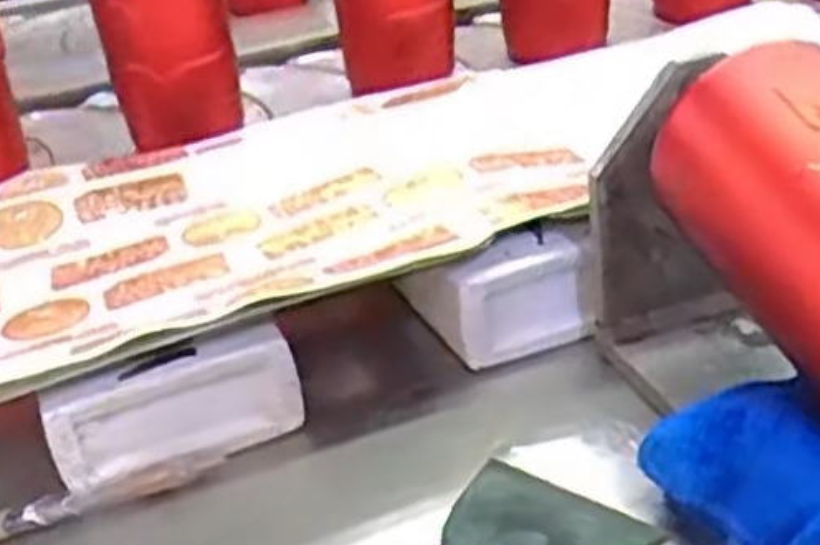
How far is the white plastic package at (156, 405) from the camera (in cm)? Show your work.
Endpoints: (47, 446), (298, 371)
Actual size: about 11.1 cm
Size in pixels = sqrt((298 - 47)^2 + (446 - 371)^2) = 262 px
Focal length: about 1120 px
Depth = focal length * actual size / size in pixels = 1120 * 11.1 / 262 = 47.5 cm
